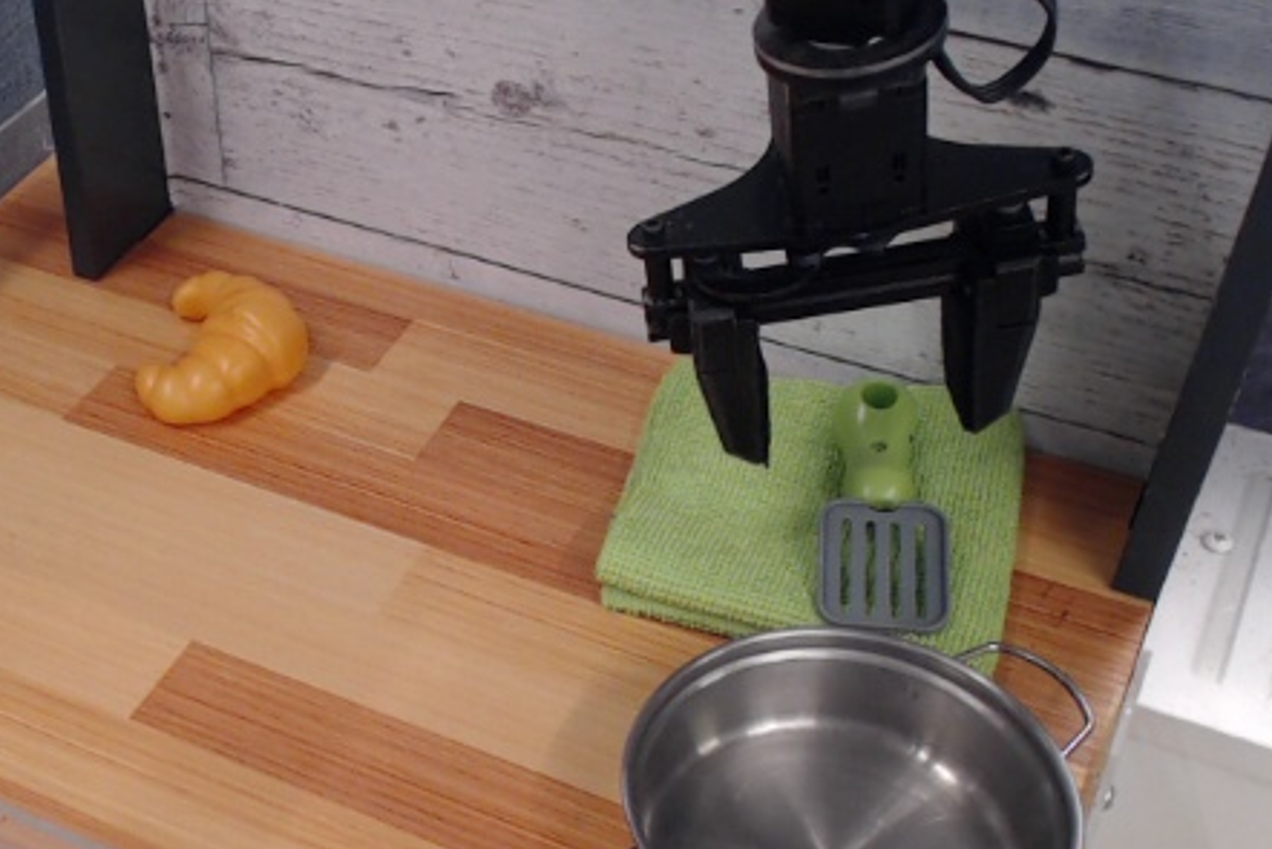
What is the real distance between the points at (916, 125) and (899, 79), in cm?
1.9
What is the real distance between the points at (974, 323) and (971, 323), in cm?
0.3
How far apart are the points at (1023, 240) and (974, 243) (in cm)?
1.2
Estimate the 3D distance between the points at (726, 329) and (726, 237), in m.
0.022
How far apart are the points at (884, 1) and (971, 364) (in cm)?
10.5
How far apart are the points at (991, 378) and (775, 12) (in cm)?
10.9
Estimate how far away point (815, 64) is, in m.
0.359
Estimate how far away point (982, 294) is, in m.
0.401
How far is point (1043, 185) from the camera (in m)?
0.390
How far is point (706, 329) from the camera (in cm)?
40.8
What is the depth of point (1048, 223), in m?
0.402
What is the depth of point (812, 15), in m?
0.360
